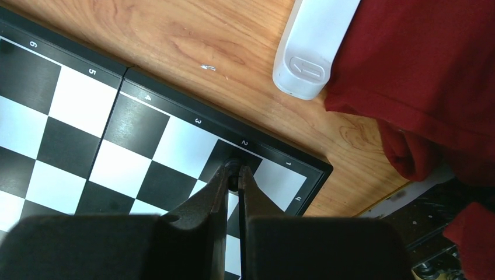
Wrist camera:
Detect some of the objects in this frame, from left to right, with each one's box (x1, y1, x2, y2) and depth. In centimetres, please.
- black and white chessboard: [0, 8, 332, 279]; 15.1 cm
- white plastic remote: [273, 0, 360, 100]; 13.4 cm
- dark red cloth: [325, 0, 495, 186]; 11.3 cm

